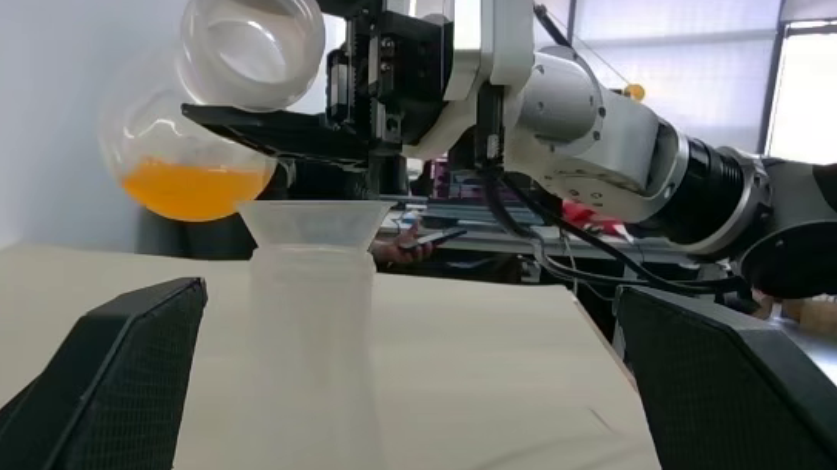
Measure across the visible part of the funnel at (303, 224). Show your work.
Actual size ≈ 4.2 cm
Edges: (247, 224), (378, 224)
Size in the image = 378 − 247 = 131 px
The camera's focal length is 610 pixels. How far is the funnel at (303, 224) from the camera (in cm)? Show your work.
Depth = focal length × actual size / size in the image = 610 × 4.2 / 131 = 19.6 cm
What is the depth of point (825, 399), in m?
0.061
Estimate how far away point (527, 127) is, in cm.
28.9
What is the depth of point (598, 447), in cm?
36.5
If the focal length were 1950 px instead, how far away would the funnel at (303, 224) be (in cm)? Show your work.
Depth = focal length × actual size / size in the image = 1950 × 4.2 / 131 = 62.5 cm
